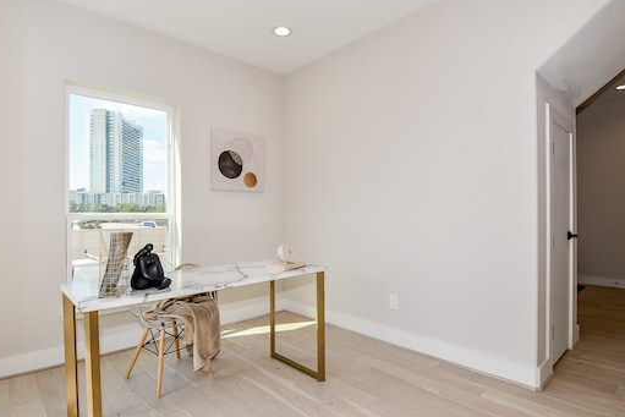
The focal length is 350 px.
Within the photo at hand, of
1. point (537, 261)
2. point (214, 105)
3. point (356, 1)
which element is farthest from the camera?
point (214, 105)

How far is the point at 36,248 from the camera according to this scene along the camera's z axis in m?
2.51

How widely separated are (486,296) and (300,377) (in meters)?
1.42

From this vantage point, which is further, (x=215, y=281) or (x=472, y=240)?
(x=472, y=240)

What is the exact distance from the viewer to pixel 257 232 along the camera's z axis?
3901mm

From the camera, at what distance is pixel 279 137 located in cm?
413

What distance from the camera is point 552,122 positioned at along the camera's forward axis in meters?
2.53

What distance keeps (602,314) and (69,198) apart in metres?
5.30

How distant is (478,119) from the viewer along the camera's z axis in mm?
2559

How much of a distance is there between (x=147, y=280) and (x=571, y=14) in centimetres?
282

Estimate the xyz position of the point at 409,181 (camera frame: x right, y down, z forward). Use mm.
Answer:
(796, -222, 2955)

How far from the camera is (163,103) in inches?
127

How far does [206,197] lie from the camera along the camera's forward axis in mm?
3453

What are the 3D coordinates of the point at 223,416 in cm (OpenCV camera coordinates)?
(-51, 118, 197)

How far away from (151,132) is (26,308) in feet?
5.55

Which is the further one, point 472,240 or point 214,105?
point 214,105

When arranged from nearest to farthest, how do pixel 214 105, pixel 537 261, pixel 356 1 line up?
pixel 537 261 → pixel 356 1 → pixel 214 105

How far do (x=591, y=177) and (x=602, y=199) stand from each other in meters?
0.35

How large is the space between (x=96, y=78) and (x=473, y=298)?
3.36m

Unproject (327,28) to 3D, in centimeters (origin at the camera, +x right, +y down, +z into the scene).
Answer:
(12, -159, 312)

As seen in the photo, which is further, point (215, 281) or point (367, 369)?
point (367, 369)

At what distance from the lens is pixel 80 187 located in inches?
109

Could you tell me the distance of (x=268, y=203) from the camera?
4.02 m
